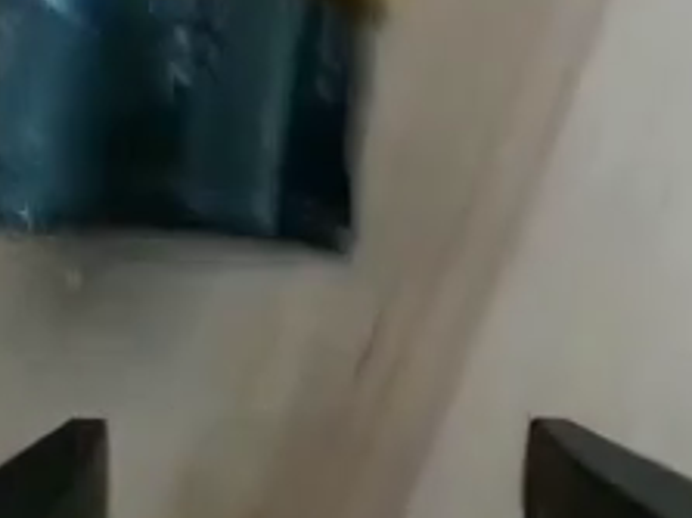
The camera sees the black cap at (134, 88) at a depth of 3.0 inches.
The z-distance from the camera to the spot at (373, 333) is 5.3 inches.
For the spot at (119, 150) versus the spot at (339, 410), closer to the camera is the spot at (119, 150).
